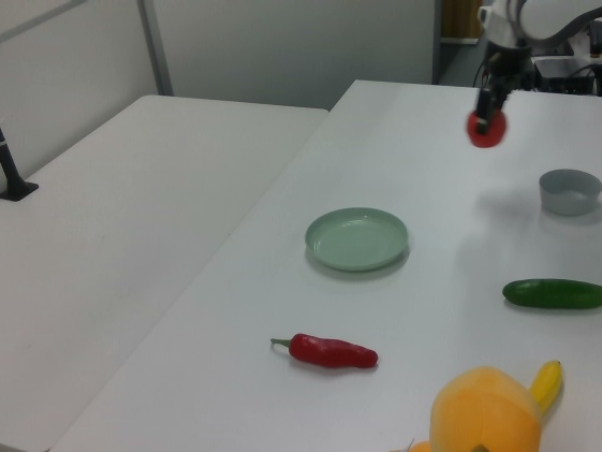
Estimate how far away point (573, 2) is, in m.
0.951
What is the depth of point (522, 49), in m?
1.165
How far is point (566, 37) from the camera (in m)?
0.988
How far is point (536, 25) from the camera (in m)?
0.989
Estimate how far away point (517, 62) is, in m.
1.163
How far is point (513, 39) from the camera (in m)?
1.123
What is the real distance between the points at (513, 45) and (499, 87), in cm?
9.4
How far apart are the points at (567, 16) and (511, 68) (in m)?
0.206
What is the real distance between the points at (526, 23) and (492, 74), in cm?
18.8
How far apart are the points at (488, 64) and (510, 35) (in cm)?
7.2
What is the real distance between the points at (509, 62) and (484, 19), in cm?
9.5
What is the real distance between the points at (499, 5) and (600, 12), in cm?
20.9
